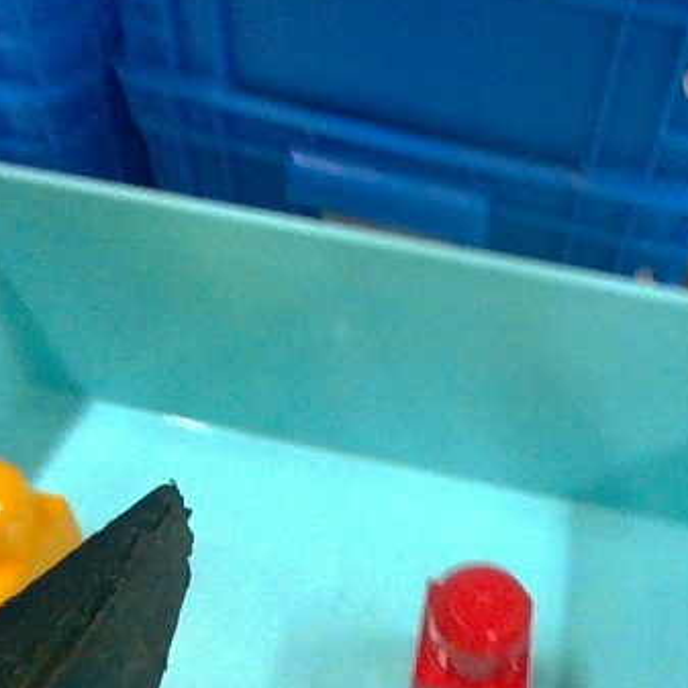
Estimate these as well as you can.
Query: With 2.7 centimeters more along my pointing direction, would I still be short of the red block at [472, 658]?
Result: yes
